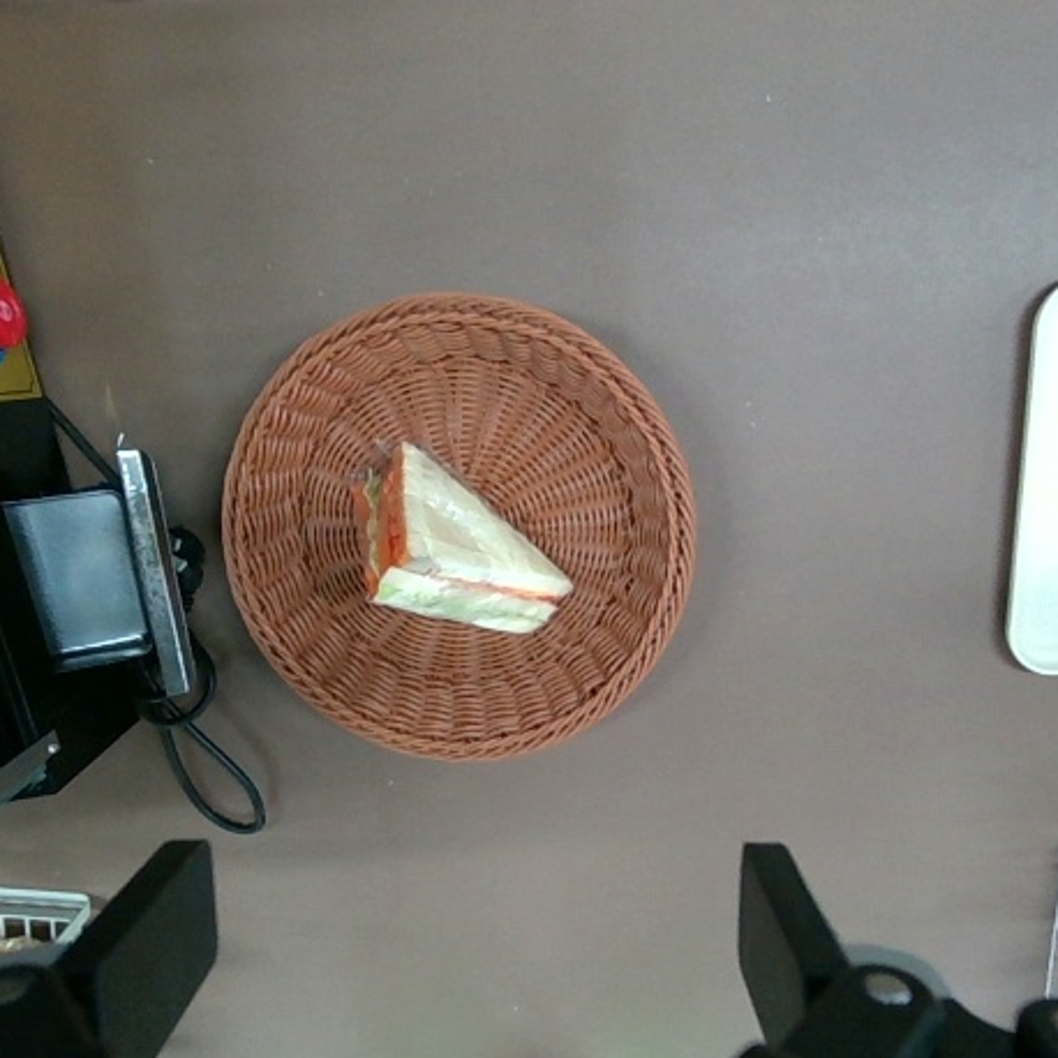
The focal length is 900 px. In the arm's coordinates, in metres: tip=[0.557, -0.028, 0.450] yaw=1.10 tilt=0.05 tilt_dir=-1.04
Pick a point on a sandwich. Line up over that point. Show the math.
Sandwich: pixel (465, 550)
Where the gripper would land: (547, 508)
Offset right in the image ≈ -0.044 m
Offset up in the image ≈ -0.011 m
Image right, in the arm's axes = (cos(yaw), sin(yaw)) = (cos(1.10), sin(1.10)) = (0.454, 0.891)
Image up, in the arm's axes = (-sin(yaw), cos(yaw)) = (-0.891, 0.454)
Move = offset right * image right + offset up * image up = -0.044 * (0.454, 0.891) + (-0.011) * (-0.891, 0.454) = (-0.010, -0.044) m
Goal = tip + move = (0.557, -0.028) + (-0.010, -0.044) = (0.547, -0.072) m
Distance to move = sqrt((-0.010)^2 + (-0.044)^2) = 0.045 m
Lined up to begin with (within 0.02 m)? 0.045 >= 0.02, so no
